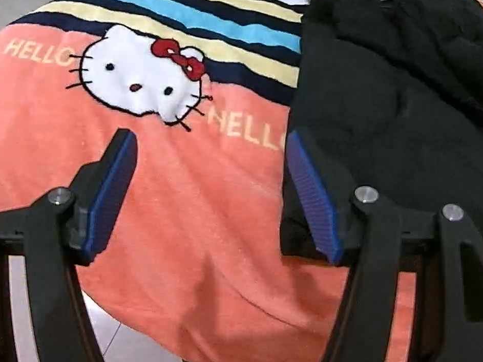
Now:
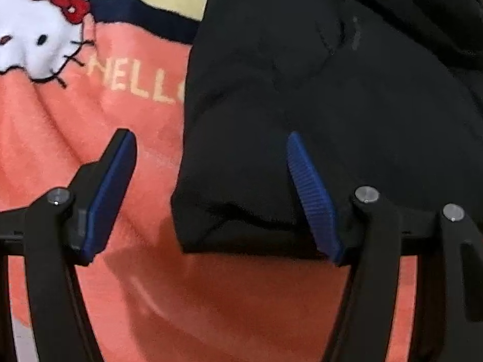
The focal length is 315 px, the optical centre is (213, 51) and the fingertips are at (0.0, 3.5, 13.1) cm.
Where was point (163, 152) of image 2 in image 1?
[267, 184]
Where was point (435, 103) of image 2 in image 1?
[464, 155]
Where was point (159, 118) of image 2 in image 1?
[266, 160]
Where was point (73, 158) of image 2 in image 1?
[200, 188]
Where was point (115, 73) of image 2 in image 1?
[230, 123]
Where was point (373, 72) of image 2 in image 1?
[420, 132]
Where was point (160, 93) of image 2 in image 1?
[267, 142]
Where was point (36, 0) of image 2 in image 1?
[159, 57]
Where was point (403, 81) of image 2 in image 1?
[441, 139]
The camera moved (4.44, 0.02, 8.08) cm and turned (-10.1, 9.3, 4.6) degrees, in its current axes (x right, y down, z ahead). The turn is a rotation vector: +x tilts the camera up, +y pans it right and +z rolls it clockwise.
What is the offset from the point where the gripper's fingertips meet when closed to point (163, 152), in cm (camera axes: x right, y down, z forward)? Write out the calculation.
Match in image 1: (267, 184)
Lens distortion: too large to triangulate
Depth: about 18.6 cm
Right of the camera: about -3.1 cm
Down from the camera: about 6.2 cm
From the fingertips = (right, down, depth) - fingertips = (-3.1, 6.2, 18.6) - (0.0, 3.5, 13.1) = (-3.1, 2.7, 5.5) cm
Would closing now pinch that exact spot? no
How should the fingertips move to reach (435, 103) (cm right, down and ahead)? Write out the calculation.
Match in image 1: (464, 155)
Lens distortion: too large to triangulate
Depth: about 19.2 cm
Right of the camera: about 16.8 cm
Down from the camera: about 3.9 cm
From the fingertips = (right, down, depth) - fingertips = (16.8, 3.9, 19.2) - (0.0, 3.5, 13.1) = (16.8, 0.4, 6.1) cm
Would closing now pinch that exact spot? no
